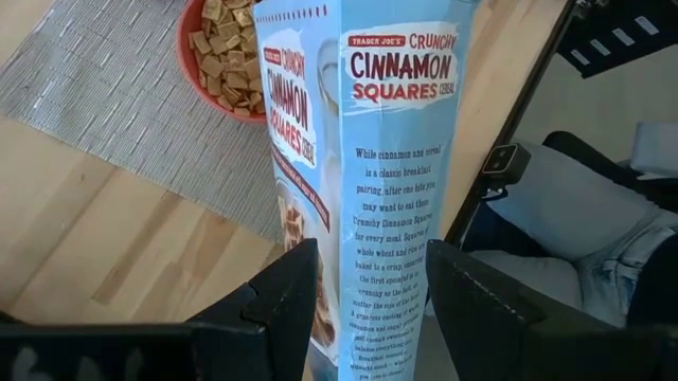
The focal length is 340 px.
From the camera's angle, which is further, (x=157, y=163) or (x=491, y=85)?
(x=491, y=85)

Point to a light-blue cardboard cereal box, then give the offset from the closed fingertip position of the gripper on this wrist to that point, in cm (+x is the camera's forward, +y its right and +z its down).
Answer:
(392, 159), offset (3.4, 1.1, -3.3)

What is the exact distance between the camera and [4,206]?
13.21 inches

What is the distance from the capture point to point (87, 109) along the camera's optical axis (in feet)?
1.170

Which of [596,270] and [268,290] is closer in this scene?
[268,290]

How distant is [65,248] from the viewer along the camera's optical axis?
346 millimetres

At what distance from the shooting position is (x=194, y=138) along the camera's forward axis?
0.382 metres

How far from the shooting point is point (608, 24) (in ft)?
2.088

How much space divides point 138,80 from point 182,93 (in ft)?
0.153

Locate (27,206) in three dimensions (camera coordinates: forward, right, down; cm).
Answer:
(34.0, -31.6, 1.3)

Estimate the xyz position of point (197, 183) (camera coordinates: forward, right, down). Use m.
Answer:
(0.381, -0.161, -0.011)

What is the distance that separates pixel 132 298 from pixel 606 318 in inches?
32.46

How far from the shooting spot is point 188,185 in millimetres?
378

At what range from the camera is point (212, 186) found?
15.15 inches

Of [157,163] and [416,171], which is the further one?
[157,163]

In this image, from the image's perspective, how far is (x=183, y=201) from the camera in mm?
376

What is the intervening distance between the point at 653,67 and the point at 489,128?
5.951ft

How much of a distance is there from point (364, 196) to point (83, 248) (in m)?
0.346
